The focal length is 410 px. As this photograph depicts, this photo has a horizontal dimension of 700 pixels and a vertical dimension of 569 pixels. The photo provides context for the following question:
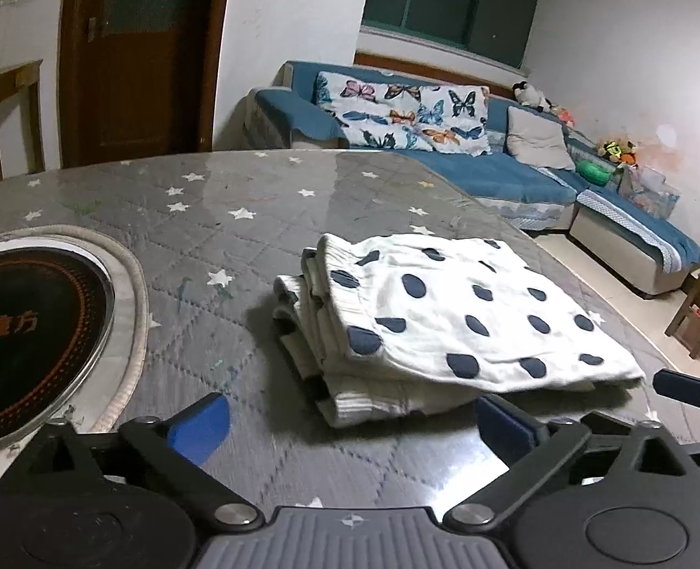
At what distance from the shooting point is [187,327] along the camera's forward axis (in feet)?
0.846

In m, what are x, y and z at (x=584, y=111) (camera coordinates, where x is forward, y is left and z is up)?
(2.736, -1.943, 1.468)

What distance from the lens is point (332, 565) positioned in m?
0.047

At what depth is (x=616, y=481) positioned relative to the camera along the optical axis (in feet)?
0.193

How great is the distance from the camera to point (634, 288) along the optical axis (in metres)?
1.989

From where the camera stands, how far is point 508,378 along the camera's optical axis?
231mm

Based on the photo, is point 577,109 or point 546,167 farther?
point 577,109

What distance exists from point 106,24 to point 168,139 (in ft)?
2.713

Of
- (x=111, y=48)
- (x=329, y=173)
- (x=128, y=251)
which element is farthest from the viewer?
(x=111, y=48)

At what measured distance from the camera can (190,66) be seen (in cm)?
190.7

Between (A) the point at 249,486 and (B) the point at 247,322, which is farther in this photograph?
(B) the point at 247,322

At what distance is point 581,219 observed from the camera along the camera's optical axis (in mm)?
2231

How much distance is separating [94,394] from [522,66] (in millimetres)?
4122

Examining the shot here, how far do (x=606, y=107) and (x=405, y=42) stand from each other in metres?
1.678

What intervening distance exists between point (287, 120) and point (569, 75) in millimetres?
2795

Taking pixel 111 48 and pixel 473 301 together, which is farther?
pixel 111 48

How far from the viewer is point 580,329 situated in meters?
0.296

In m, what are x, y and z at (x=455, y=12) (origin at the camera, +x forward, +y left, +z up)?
(2.740, -0.867, 2.284)

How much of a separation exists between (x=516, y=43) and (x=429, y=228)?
3727 millimetres

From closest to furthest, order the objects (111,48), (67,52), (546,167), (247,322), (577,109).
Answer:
(247,322), (67,52), (111,48), (546,167), (577,109)

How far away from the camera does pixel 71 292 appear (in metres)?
0.266

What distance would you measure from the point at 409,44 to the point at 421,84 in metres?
0.685

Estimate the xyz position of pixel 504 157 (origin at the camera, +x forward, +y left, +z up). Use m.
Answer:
(2.411, -1.001, 0.835)
